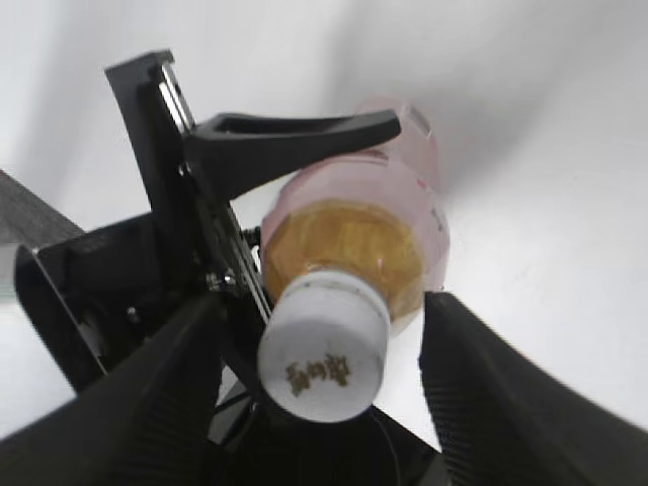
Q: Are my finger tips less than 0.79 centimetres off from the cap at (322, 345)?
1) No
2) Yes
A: 1
